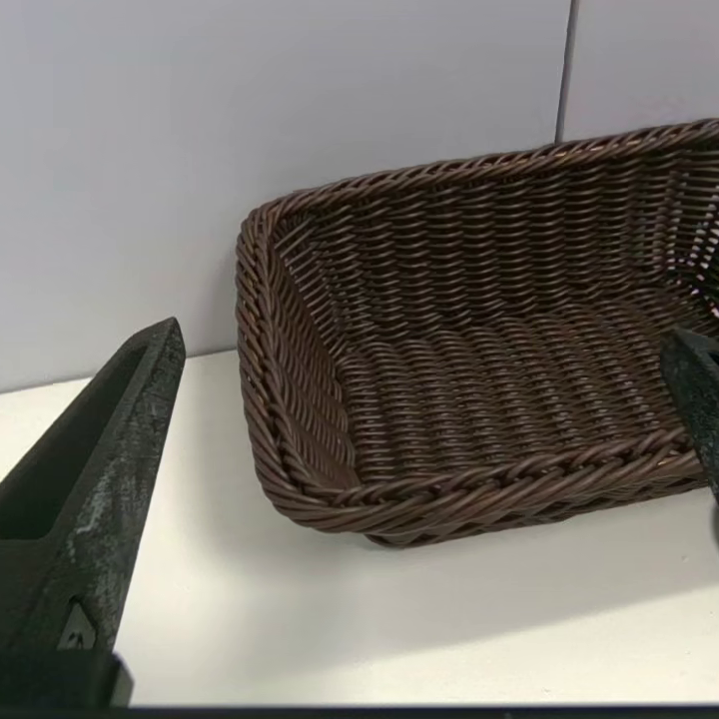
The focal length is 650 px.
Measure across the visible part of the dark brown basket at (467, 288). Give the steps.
Physical span ≈ 19.0 cm
Opposite edges: (588, 140), (650, 498)
Span in the image = √((650 - 588)² + (498 - 140)²) = 363 px
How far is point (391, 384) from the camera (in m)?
0.370
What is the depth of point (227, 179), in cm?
34.0
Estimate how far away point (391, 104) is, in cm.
32.6
